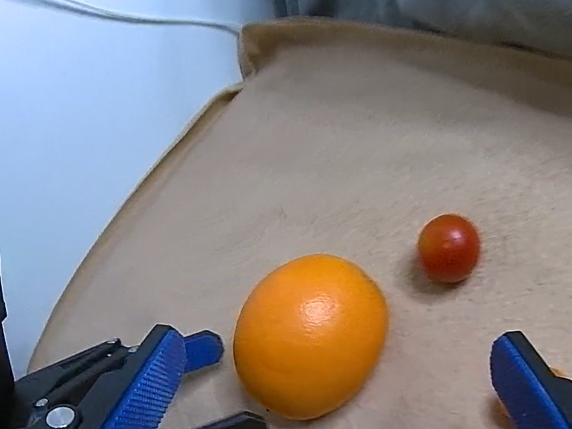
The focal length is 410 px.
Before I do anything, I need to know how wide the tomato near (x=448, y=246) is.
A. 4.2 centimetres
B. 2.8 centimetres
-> B.
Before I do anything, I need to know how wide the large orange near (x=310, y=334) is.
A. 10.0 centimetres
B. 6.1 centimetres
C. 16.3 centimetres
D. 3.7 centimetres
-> B.
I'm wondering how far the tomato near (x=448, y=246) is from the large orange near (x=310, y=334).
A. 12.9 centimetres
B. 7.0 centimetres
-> B.
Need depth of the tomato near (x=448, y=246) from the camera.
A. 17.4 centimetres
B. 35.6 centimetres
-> A.
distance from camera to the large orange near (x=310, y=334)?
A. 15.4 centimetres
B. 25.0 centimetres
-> A.
